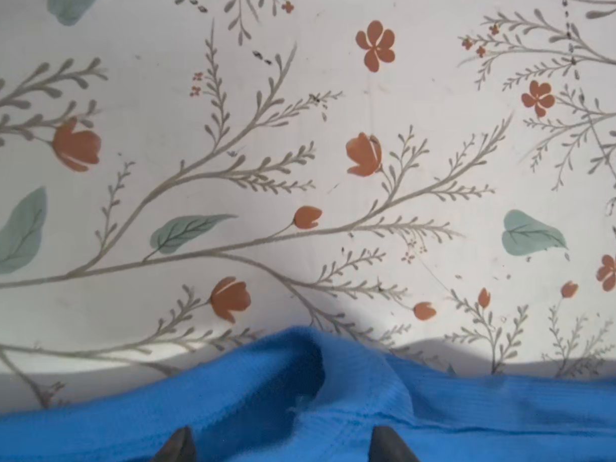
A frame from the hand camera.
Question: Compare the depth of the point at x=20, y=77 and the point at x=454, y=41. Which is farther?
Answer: the point at x=454, y=41

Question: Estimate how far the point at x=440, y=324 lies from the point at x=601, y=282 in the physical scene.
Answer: ~7.9 cm

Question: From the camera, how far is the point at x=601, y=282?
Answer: ~15.8 cm

